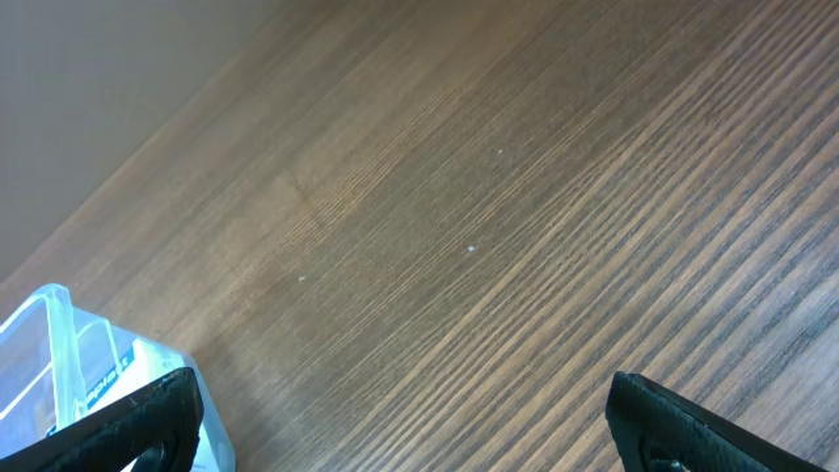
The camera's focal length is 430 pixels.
[INFO] measured fingertip distance to the container at (76, 361) (inches): 7.3
